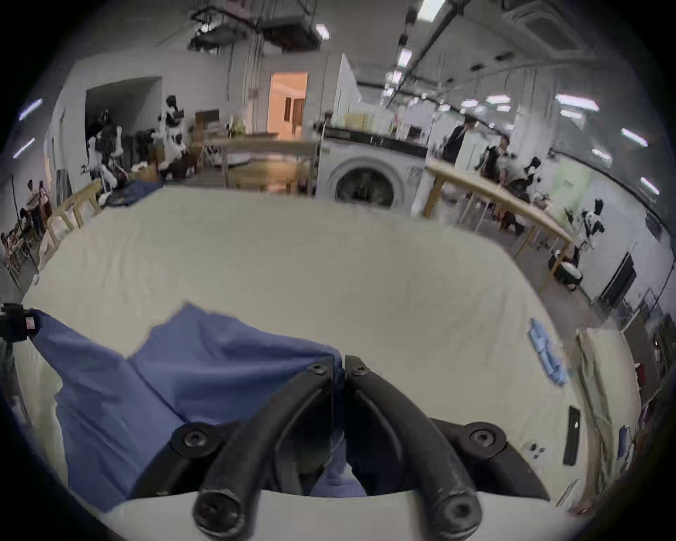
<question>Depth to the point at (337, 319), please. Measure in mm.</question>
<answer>About 326 mm</answer>
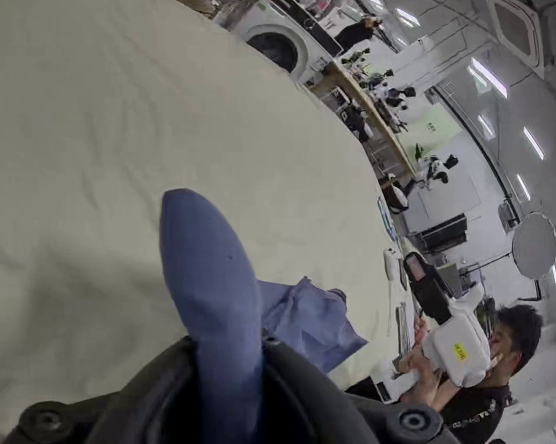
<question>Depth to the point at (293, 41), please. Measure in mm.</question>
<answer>About 1149 mm</answer>
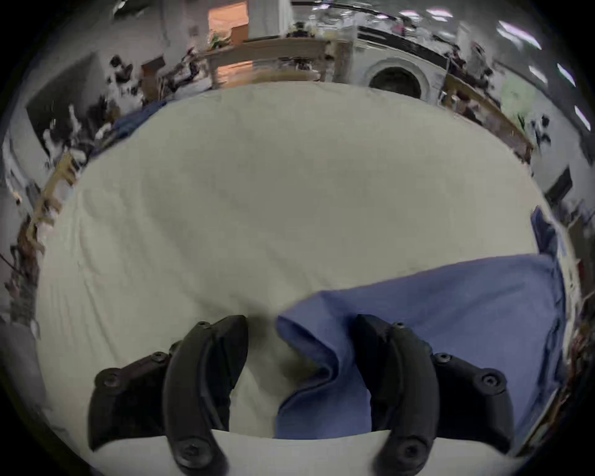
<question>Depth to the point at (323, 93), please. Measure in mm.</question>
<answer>About 316 mm</answer>
